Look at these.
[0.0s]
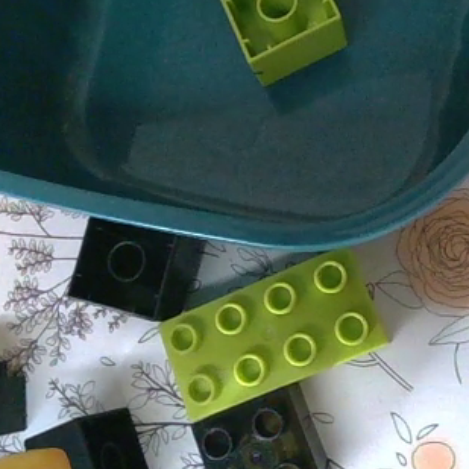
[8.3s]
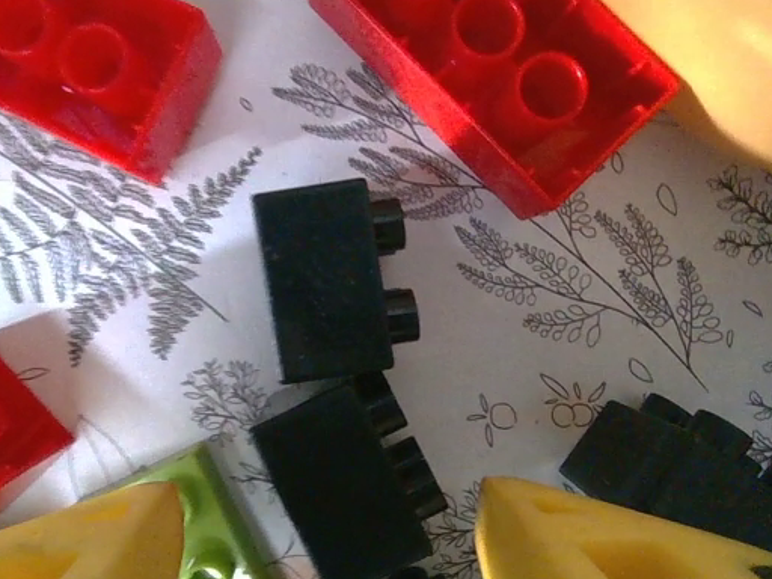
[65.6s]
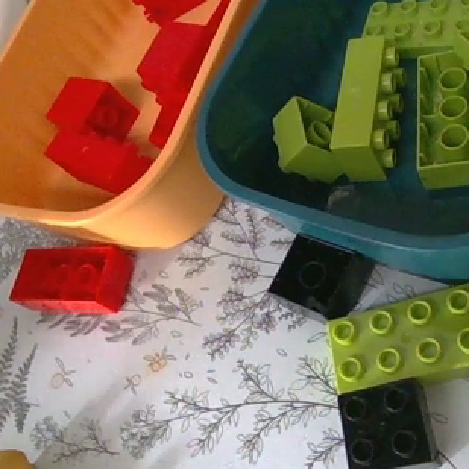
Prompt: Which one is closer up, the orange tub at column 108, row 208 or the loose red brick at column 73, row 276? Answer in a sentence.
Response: I'd say the orange tub.

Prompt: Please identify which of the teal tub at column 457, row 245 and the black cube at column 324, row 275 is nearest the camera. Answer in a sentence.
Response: The teal tub is the nearer one.

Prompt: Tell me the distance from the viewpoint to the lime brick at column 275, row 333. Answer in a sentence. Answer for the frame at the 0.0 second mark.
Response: I'd say 17.5 centimetres.

